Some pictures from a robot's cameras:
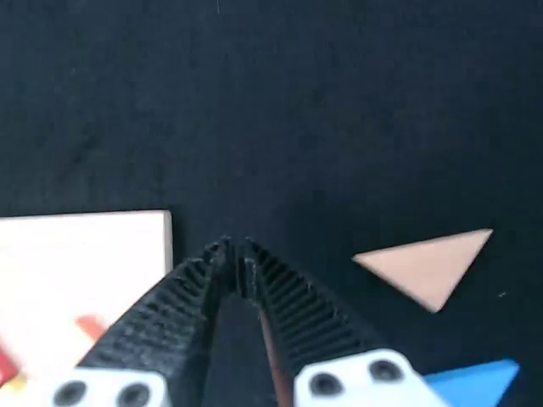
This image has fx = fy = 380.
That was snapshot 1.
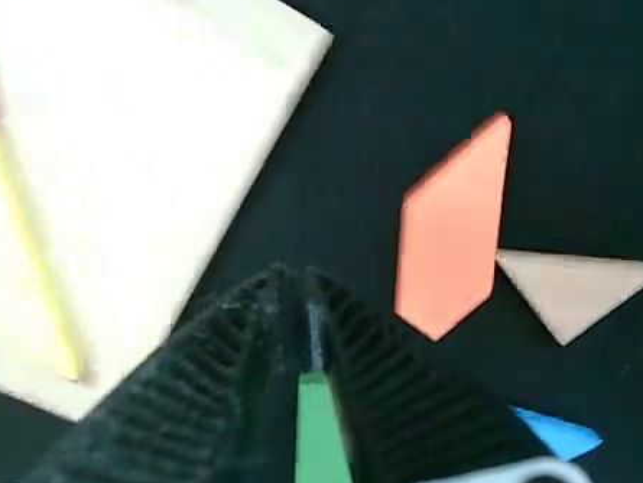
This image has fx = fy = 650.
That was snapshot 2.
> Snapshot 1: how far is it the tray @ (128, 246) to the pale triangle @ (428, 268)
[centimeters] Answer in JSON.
{"result_cm": 11.8}
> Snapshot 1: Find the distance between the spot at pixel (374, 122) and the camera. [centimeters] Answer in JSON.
{"result_cm": 15.4}
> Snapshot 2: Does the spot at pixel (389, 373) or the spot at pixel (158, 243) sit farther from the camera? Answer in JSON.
{"result": "spot at pixel (158, 243)"}
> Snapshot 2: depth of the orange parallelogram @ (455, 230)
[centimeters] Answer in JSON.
{"result_cm": 17.8}
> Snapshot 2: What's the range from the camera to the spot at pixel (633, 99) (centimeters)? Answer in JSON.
{"result_cm": 17.3}
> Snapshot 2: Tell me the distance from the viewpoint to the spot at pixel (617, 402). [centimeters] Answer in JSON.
{"result_cm": 19.4}
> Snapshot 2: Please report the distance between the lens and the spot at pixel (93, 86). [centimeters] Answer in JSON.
{"result_cm": 16.8}
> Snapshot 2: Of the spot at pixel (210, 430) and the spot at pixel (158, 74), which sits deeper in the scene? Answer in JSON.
{"result": "spot at pixel (158, 74)"}
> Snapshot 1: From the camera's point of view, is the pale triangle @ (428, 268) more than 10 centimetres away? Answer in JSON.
{"result": true}
